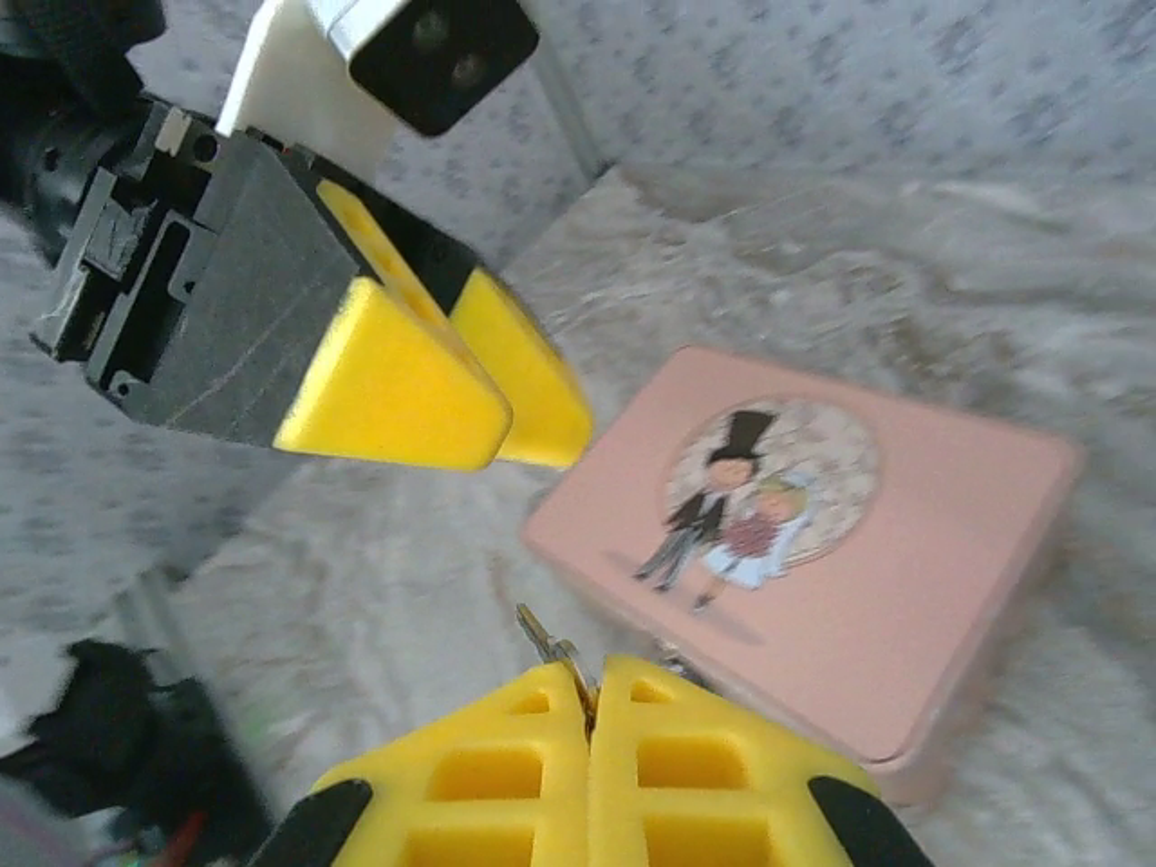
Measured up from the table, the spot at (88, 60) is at 0.383 m.
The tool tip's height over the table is 0.302 m.
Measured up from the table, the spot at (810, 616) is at 0.086 m.
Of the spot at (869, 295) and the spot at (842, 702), the spot at (842, 702) is higher.
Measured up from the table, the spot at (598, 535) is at 0.085 m.
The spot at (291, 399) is 0.330 m above the table.
